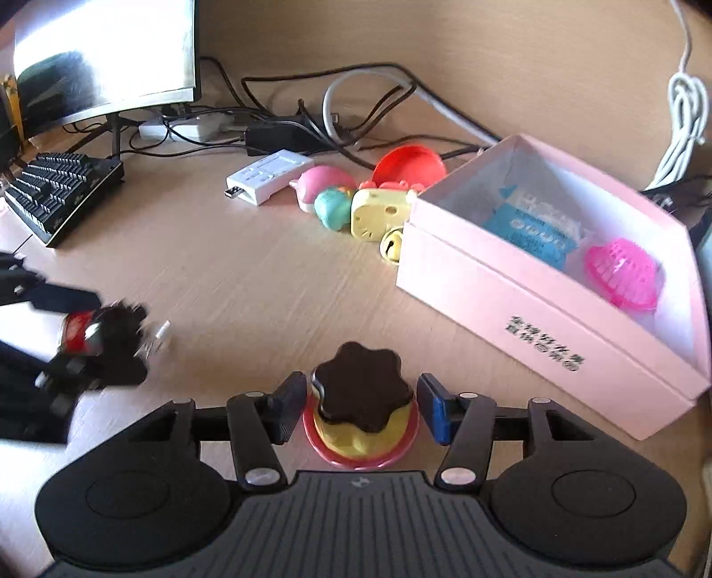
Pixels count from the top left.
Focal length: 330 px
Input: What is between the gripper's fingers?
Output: A yellow toy with a dark brown, wavy-edged top is between the fingers.
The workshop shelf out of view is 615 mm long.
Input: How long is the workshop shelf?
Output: The workshop shelf is 615 mm long.
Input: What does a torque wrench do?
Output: It tightens a bolt or nut to a set torque.
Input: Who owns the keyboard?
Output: Can't tell from the photo.
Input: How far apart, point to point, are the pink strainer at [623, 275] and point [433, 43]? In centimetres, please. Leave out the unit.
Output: 28.4
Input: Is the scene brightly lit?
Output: Yes, it's well lit.
